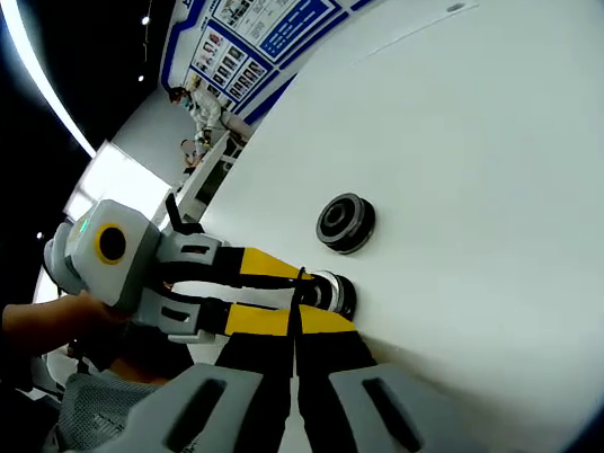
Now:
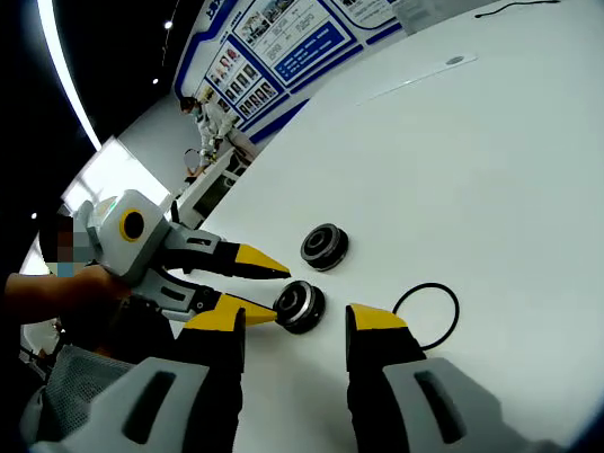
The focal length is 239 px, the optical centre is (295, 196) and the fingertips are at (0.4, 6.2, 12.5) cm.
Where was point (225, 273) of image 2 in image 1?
[232, 284]
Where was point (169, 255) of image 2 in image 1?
[164, 269]
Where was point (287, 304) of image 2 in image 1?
[310, 303]
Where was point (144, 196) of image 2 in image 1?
[123, 205]
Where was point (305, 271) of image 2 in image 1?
[327, 256]
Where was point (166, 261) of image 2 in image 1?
[163, 276]
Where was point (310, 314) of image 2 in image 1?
[341, 311]
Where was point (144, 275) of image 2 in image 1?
[140, 297]
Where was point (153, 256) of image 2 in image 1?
[146, 273]
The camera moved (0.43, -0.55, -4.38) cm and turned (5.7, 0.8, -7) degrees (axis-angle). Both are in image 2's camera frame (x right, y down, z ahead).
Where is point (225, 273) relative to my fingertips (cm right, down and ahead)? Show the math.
Match in image 1: (232, 284)
Lens distortion: too large to triangulate
Depth by eye ~ 19.6 cm
Right of the camera ~ -6.1 cm
Down from the camera ~ 6.8 cm
Offset = (right, down, depth) - fingertips = (-6.1, 6.8, 19.6) - (0.4, 6.2, 12.5) = (-6.5, 0.6, 7.1) cm
Between the fingers? no
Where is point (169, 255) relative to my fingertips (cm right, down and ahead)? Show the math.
Match in image 1: (164, 269)
Lens distortion: too large to triangulate
Depth by eye ~ 19.9 cm
Right of the camera ~ -11.9 cm
Down from the camera ~ 5.6 cm
Offset = (right, down, depth) - fingertips = (-11.9, 5.6, 19.9) - (0.4, 6.2, 12.5) = (-12.3, -0.6, 7.4) cm
Between the fingers? no
